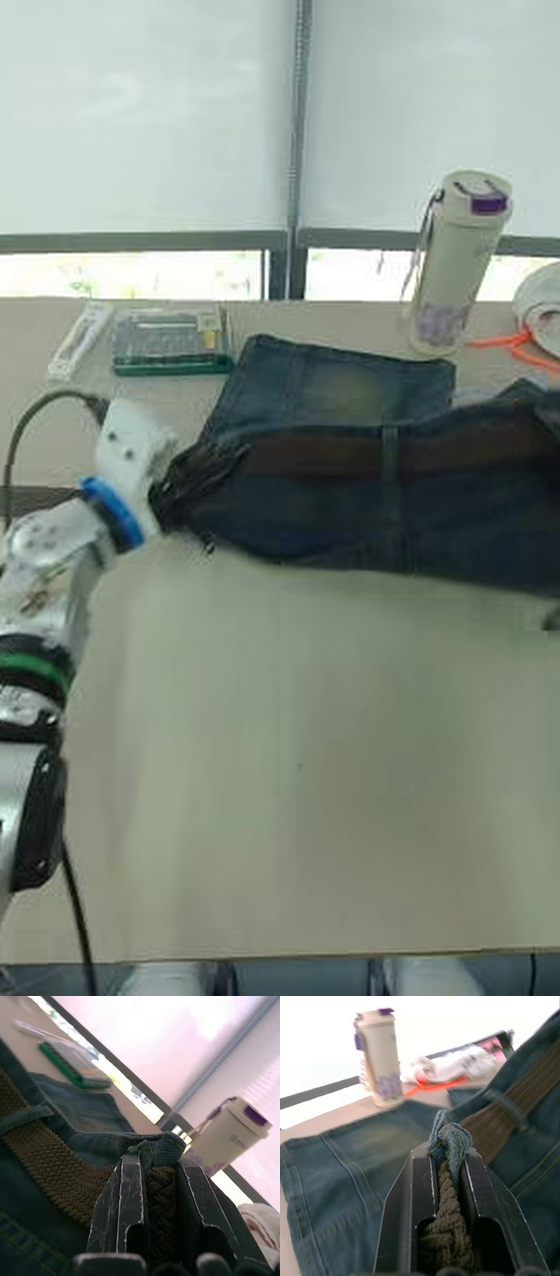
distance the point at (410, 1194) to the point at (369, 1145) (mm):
316
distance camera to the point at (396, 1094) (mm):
511
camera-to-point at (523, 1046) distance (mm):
146
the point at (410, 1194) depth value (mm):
63
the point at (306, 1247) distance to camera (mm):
214
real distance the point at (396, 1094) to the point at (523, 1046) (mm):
385
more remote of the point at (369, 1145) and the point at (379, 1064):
point at (379, 1064)
